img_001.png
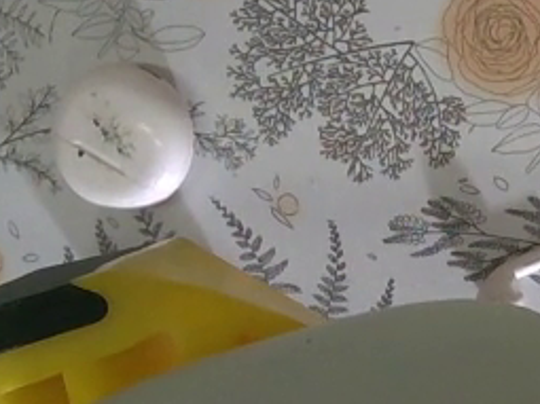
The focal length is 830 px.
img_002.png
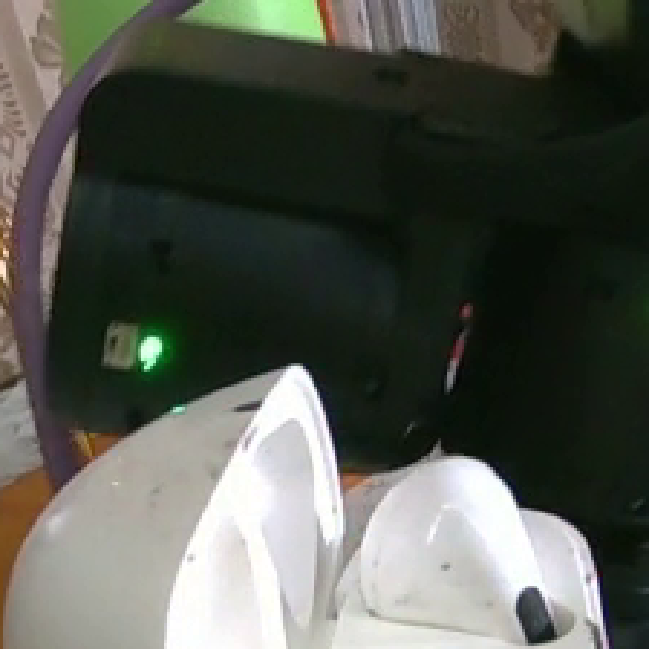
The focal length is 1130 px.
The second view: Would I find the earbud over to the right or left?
right
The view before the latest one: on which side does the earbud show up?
right
